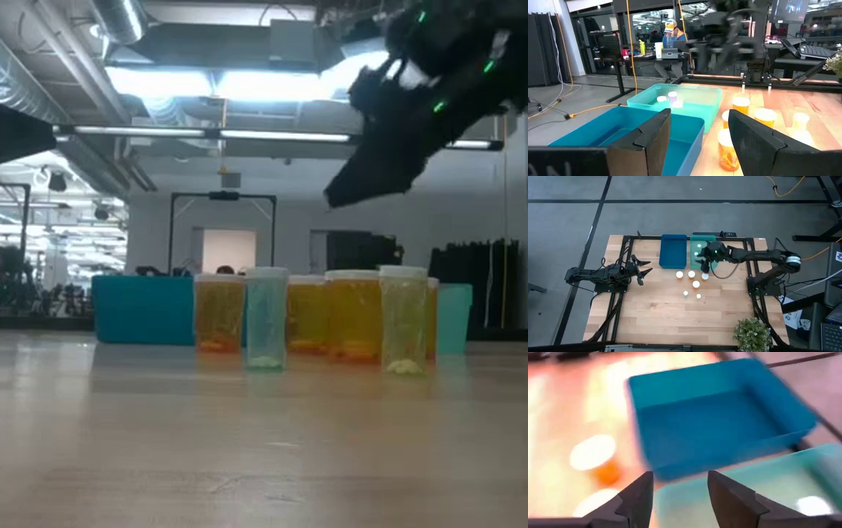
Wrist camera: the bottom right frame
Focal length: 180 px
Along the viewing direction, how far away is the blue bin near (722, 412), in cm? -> about 30.9 cm
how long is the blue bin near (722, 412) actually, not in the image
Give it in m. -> about 0.245 m
